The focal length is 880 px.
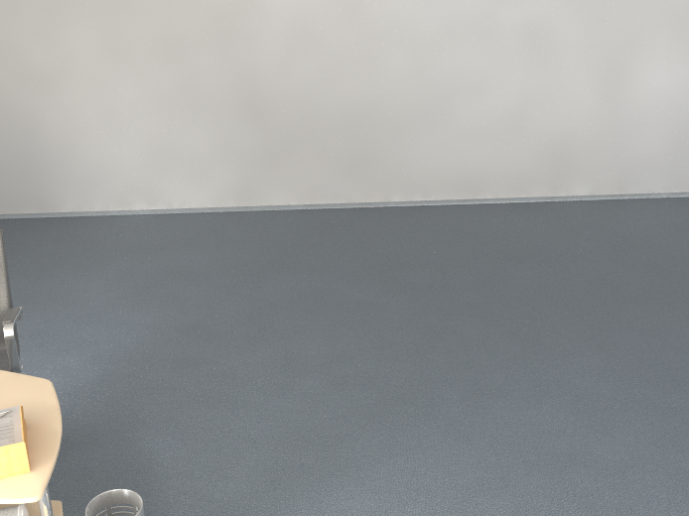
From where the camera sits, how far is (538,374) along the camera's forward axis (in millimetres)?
4721

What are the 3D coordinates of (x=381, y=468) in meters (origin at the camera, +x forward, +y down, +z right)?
(4.00, 0.94, 0.16)

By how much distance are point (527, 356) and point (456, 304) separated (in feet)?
2.39

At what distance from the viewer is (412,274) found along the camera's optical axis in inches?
233

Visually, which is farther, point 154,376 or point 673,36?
point 673,36

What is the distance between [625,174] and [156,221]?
12.3 feet

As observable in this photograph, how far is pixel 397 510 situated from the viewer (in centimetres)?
374

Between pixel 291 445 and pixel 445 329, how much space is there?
1399 millimetres

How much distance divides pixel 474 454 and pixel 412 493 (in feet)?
1.32

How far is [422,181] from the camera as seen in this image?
7110mm

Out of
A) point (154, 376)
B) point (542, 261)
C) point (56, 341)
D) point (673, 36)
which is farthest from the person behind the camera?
point (673, 36)

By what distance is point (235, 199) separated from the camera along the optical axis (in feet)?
23.4

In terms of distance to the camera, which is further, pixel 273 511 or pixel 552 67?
pixel 552 67

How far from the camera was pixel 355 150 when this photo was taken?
700cm

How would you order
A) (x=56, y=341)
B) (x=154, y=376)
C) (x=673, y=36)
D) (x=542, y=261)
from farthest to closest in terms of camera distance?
1. (x=673, y=36)
2. (x=542, y=261)
3. (x=56, y=341)
4. (x=154, y=376)

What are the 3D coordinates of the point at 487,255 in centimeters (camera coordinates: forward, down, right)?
(619, -2, 99)

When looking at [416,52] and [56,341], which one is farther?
[416,52]

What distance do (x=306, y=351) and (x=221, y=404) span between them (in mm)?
671

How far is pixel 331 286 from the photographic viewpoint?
19.0ft

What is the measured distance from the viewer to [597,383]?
15.2ft

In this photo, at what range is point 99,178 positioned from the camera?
705cm

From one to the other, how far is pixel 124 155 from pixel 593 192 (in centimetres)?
377

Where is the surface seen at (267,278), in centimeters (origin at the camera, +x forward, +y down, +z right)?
(592, 14, -52)
